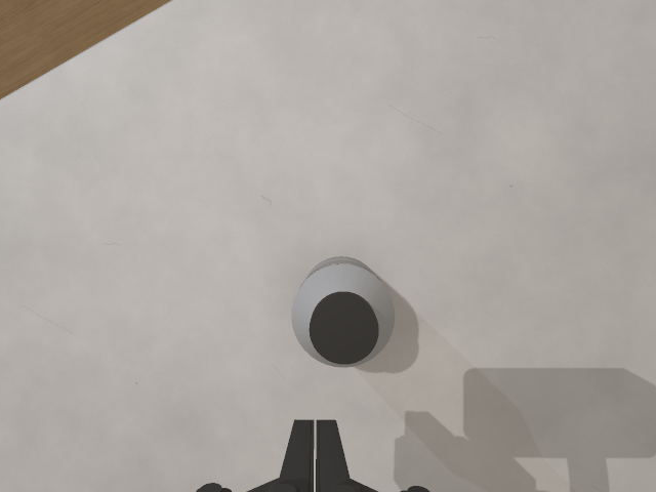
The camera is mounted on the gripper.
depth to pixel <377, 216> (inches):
12.3
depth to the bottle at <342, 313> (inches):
8.2
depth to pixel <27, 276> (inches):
12.5
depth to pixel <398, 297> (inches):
12.4
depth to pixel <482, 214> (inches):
12.3
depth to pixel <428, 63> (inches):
12.1
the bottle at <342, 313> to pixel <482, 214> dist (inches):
5.7
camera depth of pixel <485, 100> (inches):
12.1
